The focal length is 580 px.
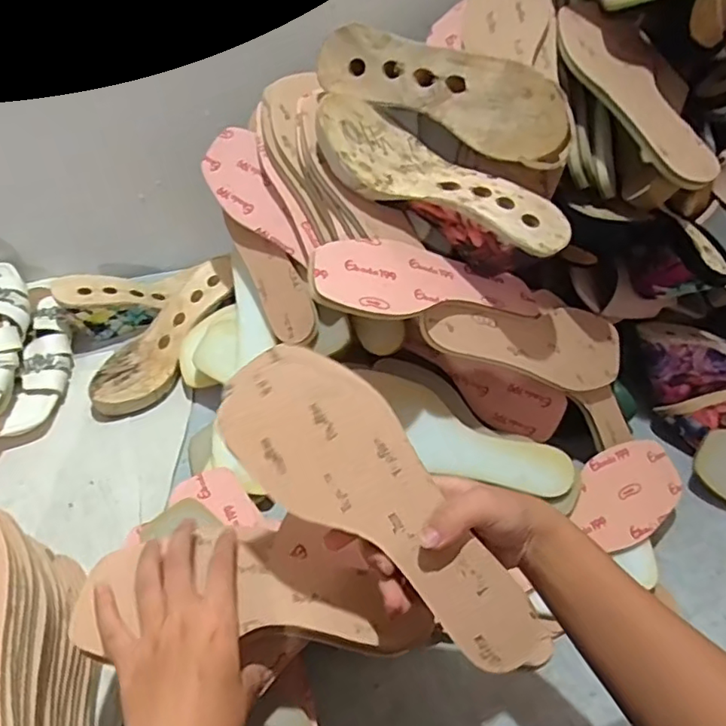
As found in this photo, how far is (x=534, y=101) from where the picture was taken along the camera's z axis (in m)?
0.510

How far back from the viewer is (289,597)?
1.337ft

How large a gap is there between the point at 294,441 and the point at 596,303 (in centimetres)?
39.5

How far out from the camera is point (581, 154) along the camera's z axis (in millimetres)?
570

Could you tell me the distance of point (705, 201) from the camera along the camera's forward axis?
637mm

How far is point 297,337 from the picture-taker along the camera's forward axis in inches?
23.36

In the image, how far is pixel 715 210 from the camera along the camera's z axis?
2.095 feet

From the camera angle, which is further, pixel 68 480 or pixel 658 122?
pixel 68 480

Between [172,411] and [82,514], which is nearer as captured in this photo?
[82,514]

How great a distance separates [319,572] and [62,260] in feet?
2.034

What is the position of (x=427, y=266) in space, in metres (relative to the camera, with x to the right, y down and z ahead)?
(0.059, -0.089, 0.532)

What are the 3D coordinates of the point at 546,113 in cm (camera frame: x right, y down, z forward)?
(16.0, -21.8, 50.3)

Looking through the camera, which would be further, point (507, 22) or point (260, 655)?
point (507, 22)

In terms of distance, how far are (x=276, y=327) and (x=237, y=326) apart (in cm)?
6.4

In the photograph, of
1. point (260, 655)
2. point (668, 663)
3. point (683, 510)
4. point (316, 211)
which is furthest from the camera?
point (683, 510)

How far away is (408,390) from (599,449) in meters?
0.221

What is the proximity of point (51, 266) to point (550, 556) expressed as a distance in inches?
29.34

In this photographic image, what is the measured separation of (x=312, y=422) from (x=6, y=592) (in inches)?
8.86

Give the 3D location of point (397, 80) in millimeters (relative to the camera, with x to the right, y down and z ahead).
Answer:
(32, -263, 537)

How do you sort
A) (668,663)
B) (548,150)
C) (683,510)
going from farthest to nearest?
(683,510)
(548,150)
(668,663)

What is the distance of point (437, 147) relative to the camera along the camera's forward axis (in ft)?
1.926

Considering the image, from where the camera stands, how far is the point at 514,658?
347 millimetres

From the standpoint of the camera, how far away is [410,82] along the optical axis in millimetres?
535
